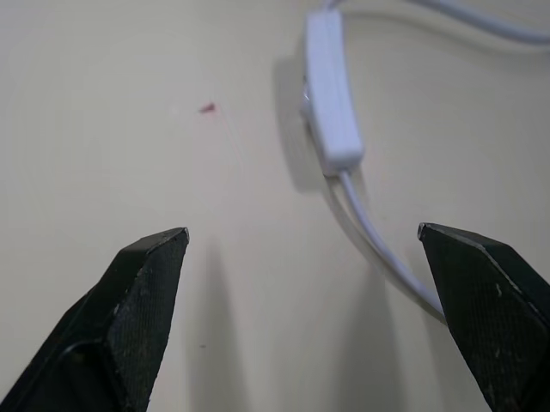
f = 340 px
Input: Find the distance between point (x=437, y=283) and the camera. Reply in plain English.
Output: Roughly 3.7 inches.
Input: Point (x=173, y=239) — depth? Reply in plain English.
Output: About 3.6 inches.
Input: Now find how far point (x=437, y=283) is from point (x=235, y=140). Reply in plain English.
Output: They're about 3.9 inches apart.
